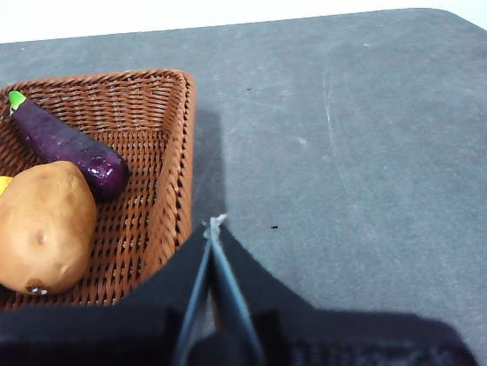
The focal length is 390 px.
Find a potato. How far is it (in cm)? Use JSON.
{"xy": [44, 217], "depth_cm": 22.3}
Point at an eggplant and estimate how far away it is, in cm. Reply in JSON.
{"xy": [54, 140], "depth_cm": 31.6}
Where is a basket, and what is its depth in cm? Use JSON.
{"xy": [138, 111], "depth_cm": 39.6}
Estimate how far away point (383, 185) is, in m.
0.32
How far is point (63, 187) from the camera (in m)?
0.24
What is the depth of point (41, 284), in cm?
21.5
